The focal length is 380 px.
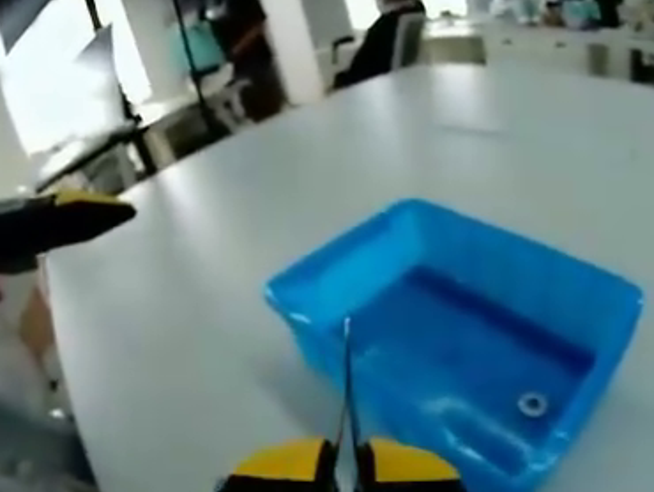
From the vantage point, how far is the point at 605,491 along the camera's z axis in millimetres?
108

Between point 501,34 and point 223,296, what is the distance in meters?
2.810

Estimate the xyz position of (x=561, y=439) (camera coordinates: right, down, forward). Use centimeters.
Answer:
(7.9, 6.6, 9.7)

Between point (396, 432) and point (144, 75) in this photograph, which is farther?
point (144, 75)

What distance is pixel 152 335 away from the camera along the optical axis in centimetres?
28.4

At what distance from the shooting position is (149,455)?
0.185 meters

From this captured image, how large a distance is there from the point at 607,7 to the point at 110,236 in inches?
218.07

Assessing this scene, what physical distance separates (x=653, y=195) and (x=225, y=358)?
427 mm

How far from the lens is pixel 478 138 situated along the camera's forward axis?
18.71 inches

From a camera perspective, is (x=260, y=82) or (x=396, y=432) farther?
(x=260, y=82)

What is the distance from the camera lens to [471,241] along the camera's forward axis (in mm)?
221

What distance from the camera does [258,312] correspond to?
0.280m

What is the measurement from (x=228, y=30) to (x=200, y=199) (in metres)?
2.139

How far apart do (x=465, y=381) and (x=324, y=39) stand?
14.164ft

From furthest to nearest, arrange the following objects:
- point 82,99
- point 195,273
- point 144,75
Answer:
1. point 144,75
2. point 82,99
3. point 195,273

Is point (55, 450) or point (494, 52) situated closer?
point (55, 450)

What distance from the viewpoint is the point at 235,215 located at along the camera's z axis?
0.439m

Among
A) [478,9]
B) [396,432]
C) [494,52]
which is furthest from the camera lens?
[478,9]

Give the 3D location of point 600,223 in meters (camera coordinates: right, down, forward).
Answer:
(0.237, -0.021, 0.265)

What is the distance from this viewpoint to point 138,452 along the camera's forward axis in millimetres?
188

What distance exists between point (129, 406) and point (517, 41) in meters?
2.857

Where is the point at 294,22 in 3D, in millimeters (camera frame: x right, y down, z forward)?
(-385, -2474, 3620)

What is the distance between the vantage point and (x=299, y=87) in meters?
4.136
